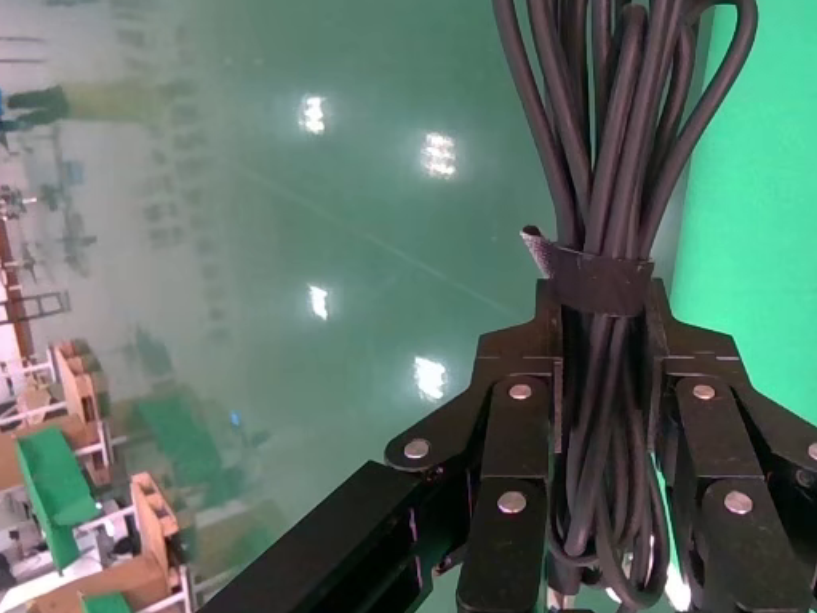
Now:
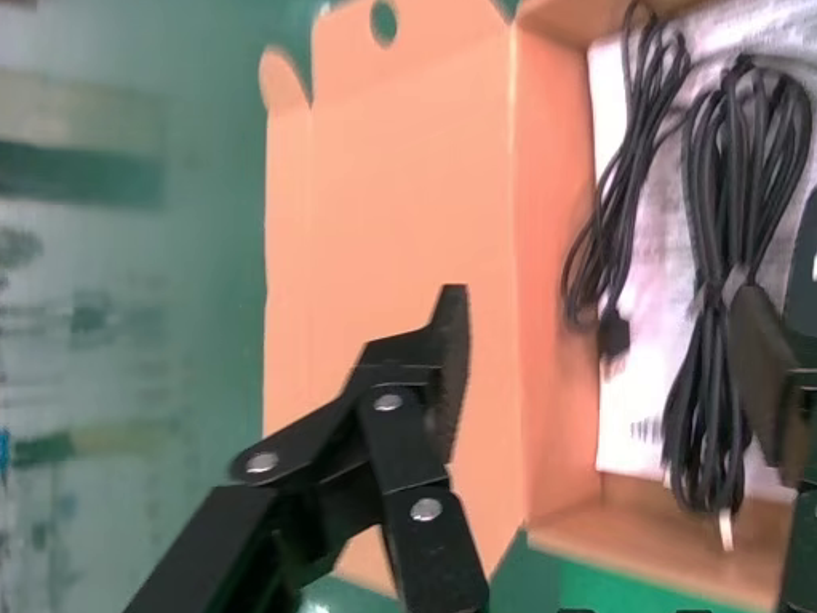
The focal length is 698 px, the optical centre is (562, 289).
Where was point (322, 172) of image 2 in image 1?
out of view
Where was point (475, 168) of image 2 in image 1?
out of view
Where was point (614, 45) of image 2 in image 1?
out of view
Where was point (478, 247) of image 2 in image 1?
out of view
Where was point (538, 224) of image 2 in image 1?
out of view
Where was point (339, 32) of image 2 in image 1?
out of view
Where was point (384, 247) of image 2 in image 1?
out of view
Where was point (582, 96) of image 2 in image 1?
out of view
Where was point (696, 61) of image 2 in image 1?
out of view
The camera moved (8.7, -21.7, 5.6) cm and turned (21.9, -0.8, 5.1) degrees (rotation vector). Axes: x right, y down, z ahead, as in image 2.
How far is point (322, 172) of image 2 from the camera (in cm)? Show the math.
In image 1: out of view, so can't triangulate
Depth ≈ 46.4 cm
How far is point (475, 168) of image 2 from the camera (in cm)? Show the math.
In image 1: out of view, so can't triangulate
Depth ≈ 35.1 cm
